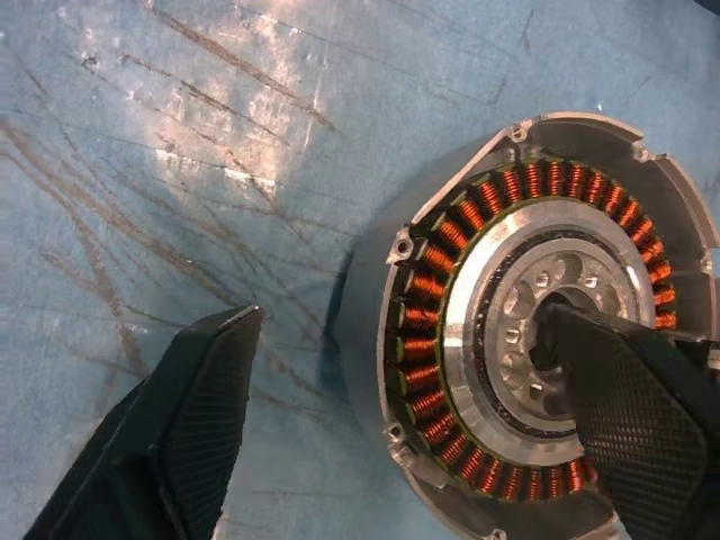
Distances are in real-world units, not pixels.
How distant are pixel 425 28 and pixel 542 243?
69 millimetres

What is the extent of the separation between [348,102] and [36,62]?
69 millimetres

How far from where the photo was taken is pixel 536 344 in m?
0.103

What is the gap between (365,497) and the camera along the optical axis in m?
0.126

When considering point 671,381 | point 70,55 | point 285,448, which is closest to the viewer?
point 671,381

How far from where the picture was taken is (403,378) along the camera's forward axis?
95 millimetres

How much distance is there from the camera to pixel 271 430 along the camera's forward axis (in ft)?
0.374

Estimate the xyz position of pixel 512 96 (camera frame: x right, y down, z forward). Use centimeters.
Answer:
(4.9, -5.4, 13.6)

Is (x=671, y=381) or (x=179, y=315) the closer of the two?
(x=671, y=381)

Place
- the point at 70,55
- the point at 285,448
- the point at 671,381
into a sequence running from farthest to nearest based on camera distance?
the point at 285,448 > the point at 70,55 > the point at 671,381

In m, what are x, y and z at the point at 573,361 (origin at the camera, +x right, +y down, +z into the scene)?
(0.046, 0.019, 0.093)

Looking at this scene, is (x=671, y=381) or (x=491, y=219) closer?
(x=671, y=381)

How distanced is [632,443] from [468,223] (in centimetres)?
5.1

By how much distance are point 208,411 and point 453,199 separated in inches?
2.56

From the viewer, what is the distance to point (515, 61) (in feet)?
0.444

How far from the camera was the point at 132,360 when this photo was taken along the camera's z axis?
10.2 centimetres

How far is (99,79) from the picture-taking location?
9.5 centimetres

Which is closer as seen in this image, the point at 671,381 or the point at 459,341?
the point at 671,381

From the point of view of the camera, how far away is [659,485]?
67mm

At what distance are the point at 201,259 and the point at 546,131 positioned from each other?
9.0 centimetres

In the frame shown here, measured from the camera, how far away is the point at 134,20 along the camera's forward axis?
0.096m

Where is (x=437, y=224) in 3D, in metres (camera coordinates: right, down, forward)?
(0.018, -0.010, 0.096)

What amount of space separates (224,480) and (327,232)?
0.062 m
